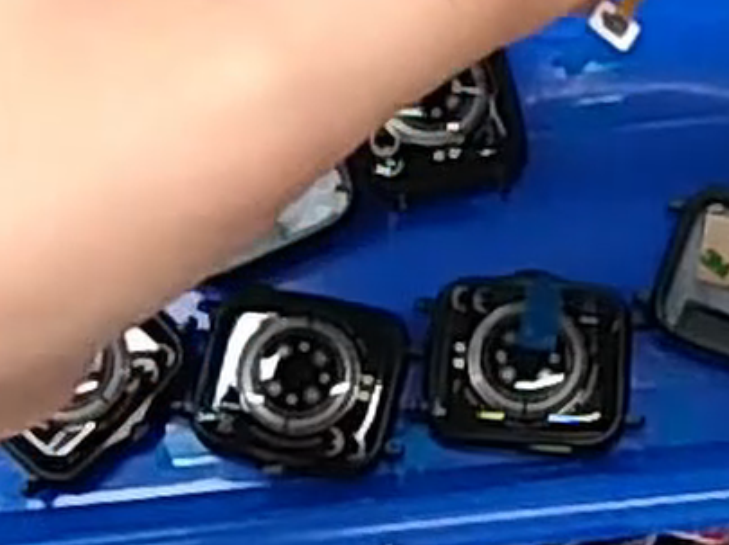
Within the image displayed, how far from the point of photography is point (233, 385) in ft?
0.99

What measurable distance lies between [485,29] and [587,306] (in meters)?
0.15

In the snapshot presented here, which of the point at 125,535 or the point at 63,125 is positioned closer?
the point at 63,125

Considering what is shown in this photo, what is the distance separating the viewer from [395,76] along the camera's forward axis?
0.15 meters

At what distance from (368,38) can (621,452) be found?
17.4 cm

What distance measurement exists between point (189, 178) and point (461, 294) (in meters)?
0.17

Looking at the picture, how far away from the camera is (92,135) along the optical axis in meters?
0.14

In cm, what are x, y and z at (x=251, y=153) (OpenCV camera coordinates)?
(-1.1, -1.2, 14.4)

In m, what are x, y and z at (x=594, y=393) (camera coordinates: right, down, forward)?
(0.048, 0.025, 0.295)

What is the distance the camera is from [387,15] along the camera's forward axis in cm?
14.6

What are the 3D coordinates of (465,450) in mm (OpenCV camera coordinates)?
(21, 37, 301)

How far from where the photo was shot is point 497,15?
0.15m

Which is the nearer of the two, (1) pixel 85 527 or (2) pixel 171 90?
(2) pixel 171 90

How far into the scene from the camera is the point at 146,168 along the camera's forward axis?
0.14 metres

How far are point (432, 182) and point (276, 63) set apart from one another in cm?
17.2

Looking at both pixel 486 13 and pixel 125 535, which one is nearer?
pixel 486 13

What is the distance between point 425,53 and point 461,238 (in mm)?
165

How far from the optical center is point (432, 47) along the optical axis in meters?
0.15

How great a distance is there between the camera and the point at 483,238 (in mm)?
314

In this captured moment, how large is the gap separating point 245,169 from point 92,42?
0.062ft

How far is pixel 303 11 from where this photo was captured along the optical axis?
144mm
